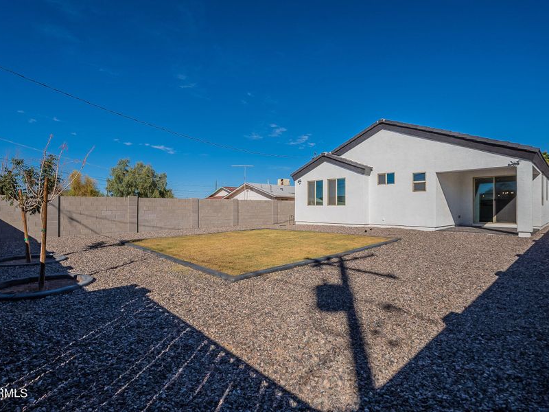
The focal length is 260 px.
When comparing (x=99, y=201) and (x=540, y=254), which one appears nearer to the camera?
(x=540, y=254)

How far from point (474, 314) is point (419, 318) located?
785 millimetres

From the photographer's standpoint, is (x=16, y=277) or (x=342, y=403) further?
(x=16, y=277)

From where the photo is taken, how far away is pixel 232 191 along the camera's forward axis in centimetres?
4005

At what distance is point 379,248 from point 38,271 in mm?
8833

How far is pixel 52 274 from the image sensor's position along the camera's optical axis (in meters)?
5.25

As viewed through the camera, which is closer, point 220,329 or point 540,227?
point 220,329

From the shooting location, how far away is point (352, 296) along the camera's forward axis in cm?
412

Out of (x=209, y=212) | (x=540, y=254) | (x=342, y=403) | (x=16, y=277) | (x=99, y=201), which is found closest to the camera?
(x=342, y=403)

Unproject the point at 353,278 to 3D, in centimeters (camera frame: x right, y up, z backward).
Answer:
(152, -139, -511)

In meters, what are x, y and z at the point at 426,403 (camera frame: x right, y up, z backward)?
(1.08, -1.40, -1.91)

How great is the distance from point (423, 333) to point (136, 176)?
40178 millimetres

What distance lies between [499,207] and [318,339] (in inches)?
593

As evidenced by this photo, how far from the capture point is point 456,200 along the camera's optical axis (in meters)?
13.6

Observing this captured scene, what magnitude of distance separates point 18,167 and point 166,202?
358 inches

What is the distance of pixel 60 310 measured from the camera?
3543 mm

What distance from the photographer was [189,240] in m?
10.5

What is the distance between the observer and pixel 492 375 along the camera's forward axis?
223cm

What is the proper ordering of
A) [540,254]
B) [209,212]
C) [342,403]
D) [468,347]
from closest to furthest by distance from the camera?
1. [342,403]
2. [468,347]
3. [540,254]
4. [209,212]

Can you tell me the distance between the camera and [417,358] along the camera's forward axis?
2483 mm

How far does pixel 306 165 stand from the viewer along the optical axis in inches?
638

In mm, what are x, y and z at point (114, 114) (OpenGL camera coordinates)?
(-9555, 5476, -15483)

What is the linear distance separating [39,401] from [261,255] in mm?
5681
